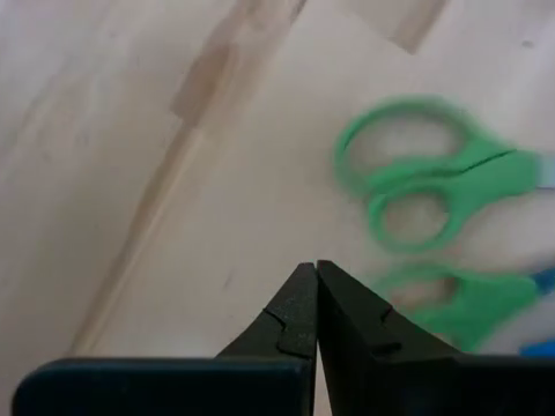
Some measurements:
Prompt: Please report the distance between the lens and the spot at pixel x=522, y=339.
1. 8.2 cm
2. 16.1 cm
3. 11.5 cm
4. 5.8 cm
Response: 2.

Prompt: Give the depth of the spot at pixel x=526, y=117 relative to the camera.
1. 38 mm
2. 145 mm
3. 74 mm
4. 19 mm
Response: 2.

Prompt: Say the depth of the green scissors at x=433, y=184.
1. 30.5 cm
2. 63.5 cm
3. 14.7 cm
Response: 3.

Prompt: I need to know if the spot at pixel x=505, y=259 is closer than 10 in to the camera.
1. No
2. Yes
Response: 2.

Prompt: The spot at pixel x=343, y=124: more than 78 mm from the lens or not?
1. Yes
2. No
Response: 1.

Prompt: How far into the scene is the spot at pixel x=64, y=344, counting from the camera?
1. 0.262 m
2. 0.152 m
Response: 2.

